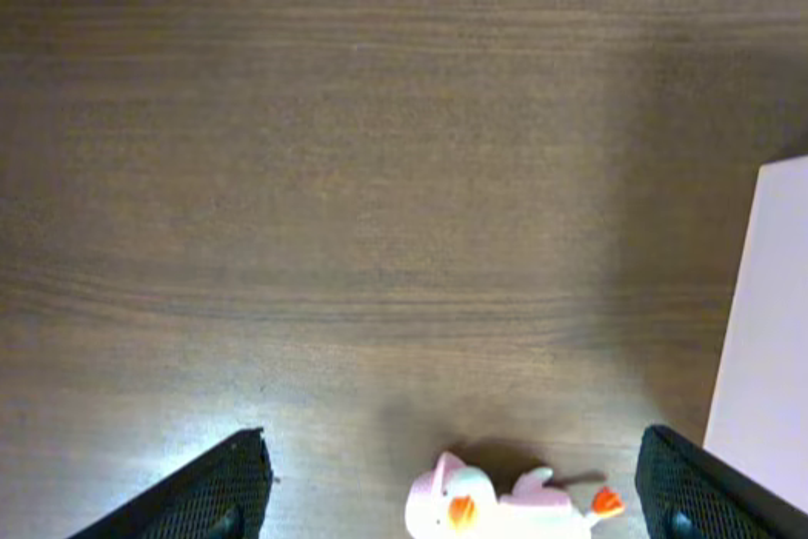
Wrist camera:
finger-to-white duck plush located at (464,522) gap: 8 in
